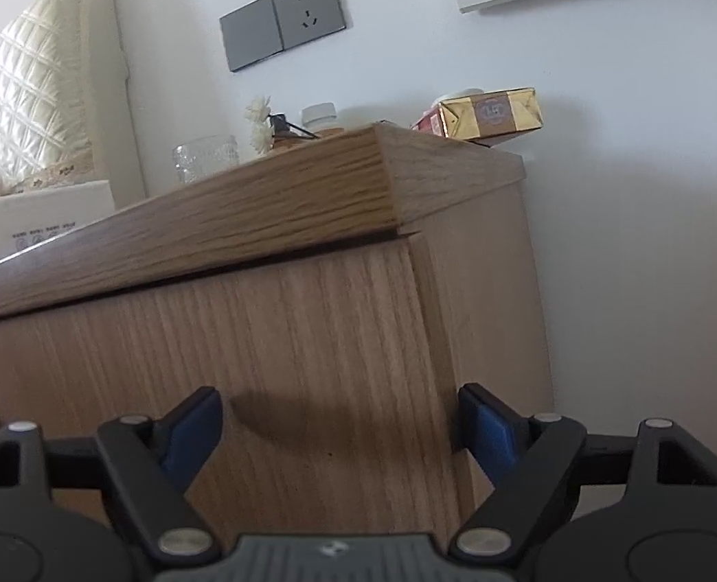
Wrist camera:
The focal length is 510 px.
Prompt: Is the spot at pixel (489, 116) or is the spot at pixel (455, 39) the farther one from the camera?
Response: the spot at pixel (455, 39)

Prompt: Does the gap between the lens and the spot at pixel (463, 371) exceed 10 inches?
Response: no

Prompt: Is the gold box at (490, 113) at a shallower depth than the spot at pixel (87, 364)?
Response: no

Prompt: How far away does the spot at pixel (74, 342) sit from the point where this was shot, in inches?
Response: 7.2 inches

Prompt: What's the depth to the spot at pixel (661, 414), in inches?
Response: 20.4 inches

